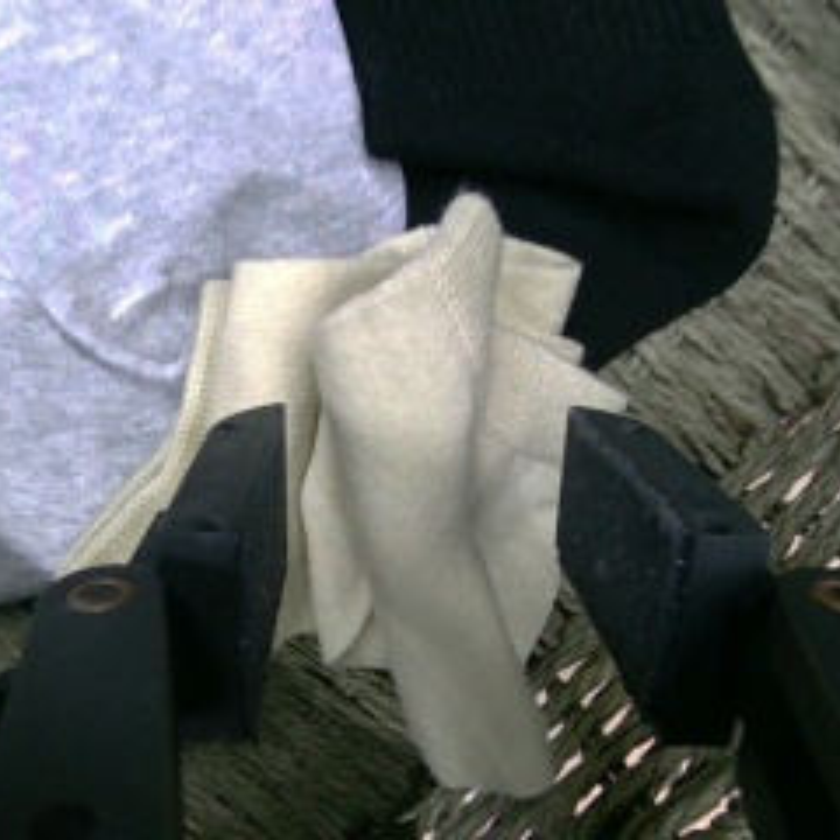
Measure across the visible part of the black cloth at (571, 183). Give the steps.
Real size ≈ 7.6 cm
Edge pixels: (407, 183), (775, 183)
Size in the image = 775 - 407 = 368 px
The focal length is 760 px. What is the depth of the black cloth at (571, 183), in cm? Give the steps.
Distance from the camera = focal length · real size / size in the image = 760 · 7.6 / 368 = 15.7 cm
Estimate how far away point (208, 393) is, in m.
0.130
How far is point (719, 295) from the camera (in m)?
0.163
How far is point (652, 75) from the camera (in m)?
0.149
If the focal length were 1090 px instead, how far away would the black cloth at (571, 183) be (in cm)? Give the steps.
Distance from the camera = focal length · real size / size in the image = 1090 · 7.6 / 368 = 22.5 cm
